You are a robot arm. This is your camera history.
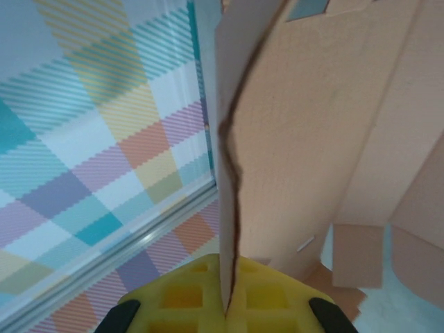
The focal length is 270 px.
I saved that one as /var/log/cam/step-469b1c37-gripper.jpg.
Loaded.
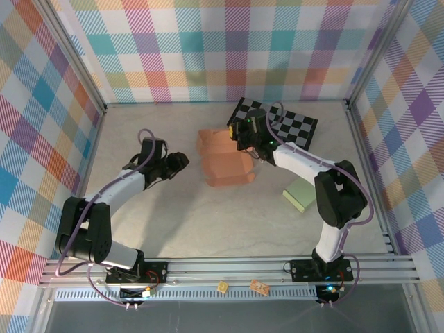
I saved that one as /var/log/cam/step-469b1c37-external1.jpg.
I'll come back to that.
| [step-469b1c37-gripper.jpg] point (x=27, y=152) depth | 15 inches |
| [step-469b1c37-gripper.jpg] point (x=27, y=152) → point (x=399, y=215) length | 17 inches |
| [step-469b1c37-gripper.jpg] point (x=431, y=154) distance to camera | 6 inches |
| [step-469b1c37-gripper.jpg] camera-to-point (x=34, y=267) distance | 22 inches |
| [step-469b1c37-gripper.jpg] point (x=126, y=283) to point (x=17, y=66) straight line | 22 inches |
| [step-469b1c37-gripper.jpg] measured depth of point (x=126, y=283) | 27 inches |
